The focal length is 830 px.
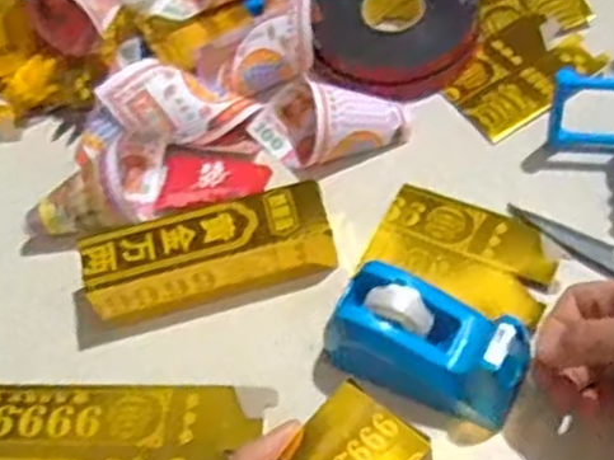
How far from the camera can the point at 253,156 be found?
59.8 centimetres

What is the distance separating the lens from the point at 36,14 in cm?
66.0

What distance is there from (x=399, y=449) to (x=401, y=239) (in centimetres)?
24.5

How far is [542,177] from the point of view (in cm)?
55.6

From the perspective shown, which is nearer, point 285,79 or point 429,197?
point 429,197

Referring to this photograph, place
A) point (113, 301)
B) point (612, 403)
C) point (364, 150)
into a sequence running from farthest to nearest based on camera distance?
point (364, 150) > point (113, 301) > point (612, 403)

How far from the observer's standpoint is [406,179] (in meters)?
0.566

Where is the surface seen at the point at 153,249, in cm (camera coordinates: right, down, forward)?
(-8.9, 1.3, 51.3)

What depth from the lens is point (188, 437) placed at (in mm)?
481

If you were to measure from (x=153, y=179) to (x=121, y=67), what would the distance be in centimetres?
7.7

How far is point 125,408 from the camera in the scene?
19.62 inches

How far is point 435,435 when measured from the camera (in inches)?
18.17

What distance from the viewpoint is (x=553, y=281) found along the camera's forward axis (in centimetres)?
50.2

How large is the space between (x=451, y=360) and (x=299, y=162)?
21.0cm

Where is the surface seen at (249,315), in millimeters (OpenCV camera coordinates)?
(-35, 55, 534)

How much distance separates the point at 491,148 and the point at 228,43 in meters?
0.203

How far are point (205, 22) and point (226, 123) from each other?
0.368ft

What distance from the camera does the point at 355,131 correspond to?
1.856 feet

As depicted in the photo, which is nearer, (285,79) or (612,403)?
(612,403)

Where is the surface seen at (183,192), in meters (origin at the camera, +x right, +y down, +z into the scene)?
(-0.080, -0.024, 0.579)

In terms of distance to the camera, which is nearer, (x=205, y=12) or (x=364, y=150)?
(x=364, y=150)

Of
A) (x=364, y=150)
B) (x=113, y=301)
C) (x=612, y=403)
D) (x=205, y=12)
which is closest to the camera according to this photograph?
(x=612, y=403)

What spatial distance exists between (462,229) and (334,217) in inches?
3.26
